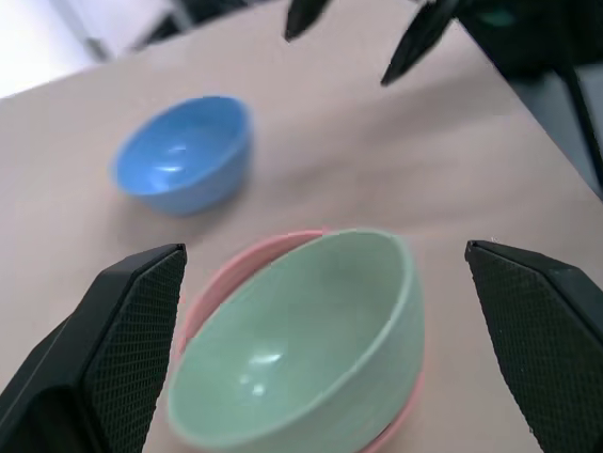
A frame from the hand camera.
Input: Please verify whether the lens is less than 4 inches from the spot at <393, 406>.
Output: no
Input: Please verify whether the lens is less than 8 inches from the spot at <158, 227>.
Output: no
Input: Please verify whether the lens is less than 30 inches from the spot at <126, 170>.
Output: yes
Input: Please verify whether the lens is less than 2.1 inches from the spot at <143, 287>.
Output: no
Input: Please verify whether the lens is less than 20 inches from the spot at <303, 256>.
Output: yes
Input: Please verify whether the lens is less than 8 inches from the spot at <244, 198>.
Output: no
